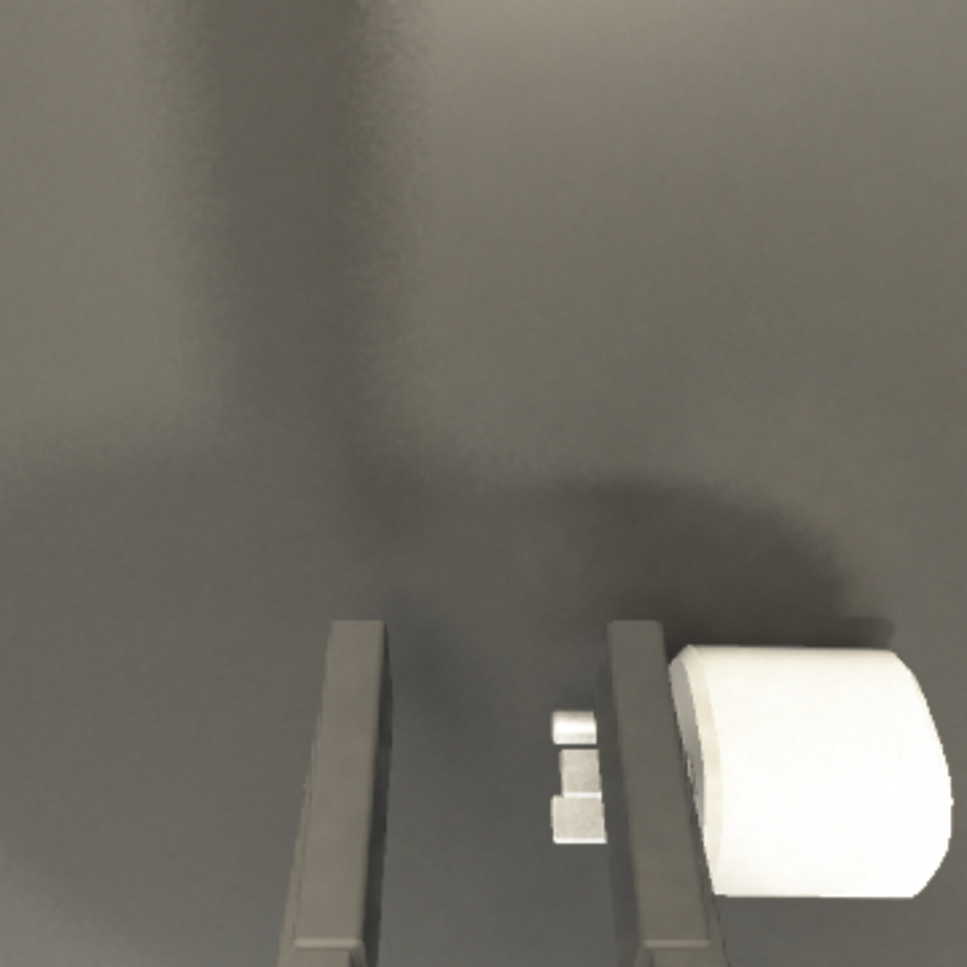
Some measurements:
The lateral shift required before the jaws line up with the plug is 3.7 cm right.
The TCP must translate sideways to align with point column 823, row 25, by 2.8 cm right.
